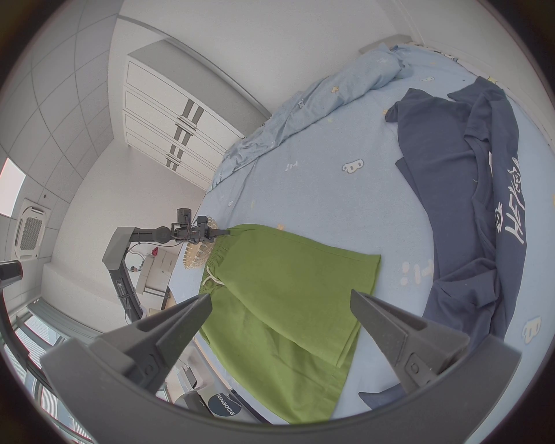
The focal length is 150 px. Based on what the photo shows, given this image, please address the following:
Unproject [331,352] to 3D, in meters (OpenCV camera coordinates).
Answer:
(0.063, 0.149, 0.132)

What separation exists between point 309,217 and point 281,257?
10.8 centimetres

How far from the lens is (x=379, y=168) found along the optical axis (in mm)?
255

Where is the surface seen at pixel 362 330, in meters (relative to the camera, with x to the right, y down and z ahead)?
(0.118, 0.149, 0.161)

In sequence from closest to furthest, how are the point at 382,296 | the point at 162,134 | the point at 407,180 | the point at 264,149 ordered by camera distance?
the point at 382,296 < the point at 407,180 < the point at 264,149 < the point at 162,134

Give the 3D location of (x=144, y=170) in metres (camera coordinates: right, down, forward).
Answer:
(-2.209, -0.864, 1.911)

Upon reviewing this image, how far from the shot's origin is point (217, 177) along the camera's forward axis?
1.16m

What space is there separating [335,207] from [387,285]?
0.17 m

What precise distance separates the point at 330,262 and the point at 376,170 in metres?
0.20

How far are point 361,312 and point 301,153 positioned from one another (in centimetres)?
50.2

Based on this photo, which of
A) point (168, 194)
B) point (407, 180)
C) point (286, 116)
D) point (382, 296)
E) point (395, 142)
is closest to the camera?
point (382, 296)

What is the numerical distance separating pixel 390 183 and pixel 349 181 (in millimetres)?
86

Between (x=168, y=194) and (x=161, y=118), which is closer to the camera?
(x=161, y=118)

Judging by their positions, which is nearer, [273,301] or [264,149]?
[273,301]

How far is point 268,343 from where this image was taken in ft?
0.78

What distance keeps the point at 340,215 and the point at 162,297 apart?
3.94 metres

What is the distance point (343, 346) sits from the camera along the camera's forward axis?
0.13 metres

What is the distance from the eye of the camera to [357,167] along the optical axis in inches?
11.62

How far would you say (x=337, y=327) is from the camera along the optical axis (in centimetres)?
15.5

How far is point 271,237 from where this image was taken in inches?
14.60

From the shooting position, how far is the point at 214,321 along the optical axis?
0.36 metres

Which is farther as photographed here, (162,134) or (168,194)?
(168,194)

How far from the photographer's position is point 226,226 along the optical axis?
64.5cm
